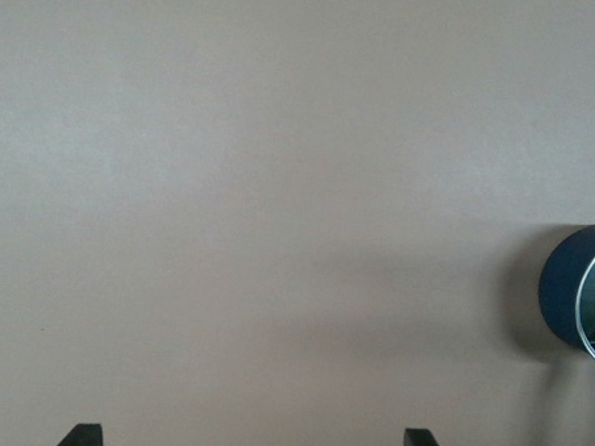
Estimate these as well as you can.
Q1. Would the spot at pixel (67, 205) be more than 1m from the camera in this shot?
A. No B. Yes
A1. A

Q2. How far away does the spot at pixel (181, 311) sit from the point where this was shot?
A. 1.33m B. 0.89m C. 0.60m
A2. C

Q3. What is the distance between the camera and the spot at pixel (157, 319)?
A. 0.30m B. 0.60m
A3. B

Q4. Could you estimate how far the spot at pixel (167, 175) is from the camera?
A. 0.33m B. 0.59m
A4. B

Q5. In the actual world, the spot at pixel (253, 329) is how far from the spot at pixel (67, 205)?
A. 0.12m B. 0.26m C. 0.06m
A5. B

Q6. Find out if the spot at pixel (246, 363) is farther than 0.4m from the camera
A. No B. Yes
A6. B

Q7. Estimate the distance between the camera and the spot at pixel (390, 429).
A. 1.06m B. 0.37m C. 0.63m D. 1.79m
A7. C

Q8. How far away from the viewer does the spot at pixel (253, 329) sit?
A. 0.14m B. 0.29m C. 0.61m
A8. C

